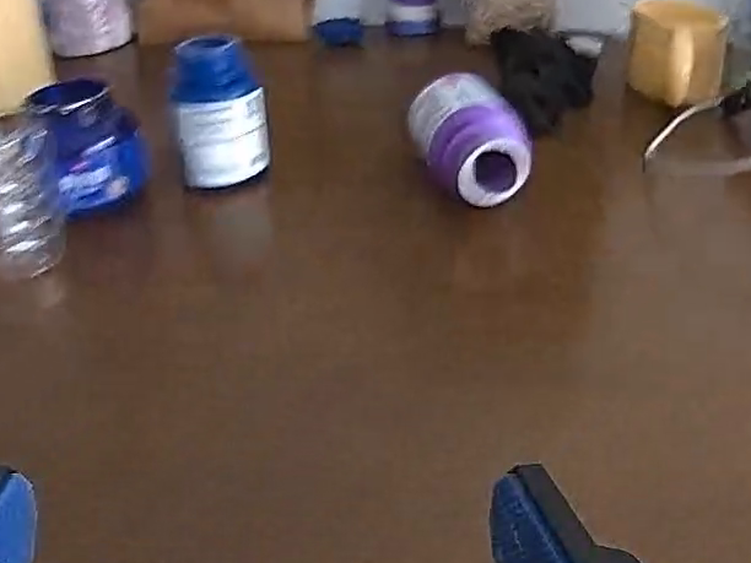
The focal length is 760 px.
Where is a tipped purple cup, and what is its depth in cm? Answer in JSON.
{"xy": [469, 142], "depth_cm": 43.8}
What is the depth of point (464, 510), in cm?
28.0
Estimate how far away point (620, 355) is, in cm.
34.3
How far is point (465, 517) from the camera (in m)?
0.28
